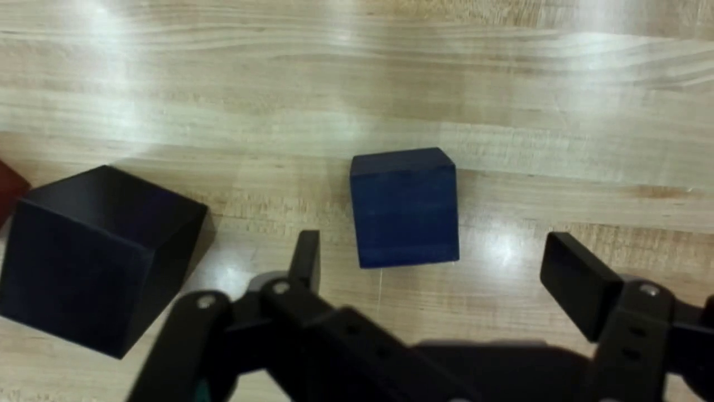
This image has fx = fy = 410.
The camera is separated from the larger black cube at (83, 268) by 19.2 cm.
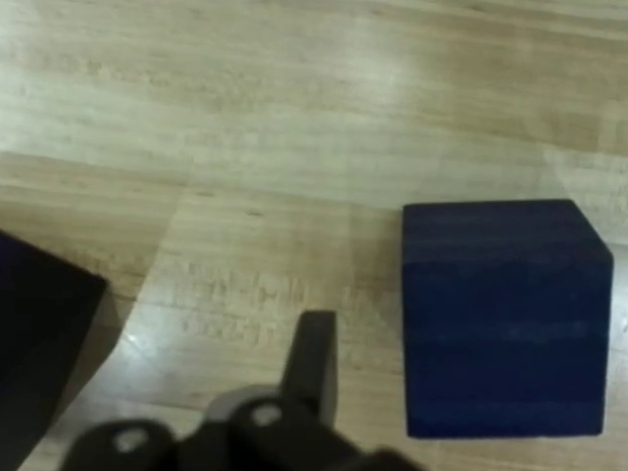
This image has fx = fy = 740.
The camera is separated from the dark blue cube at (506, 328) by 17.5 cm.
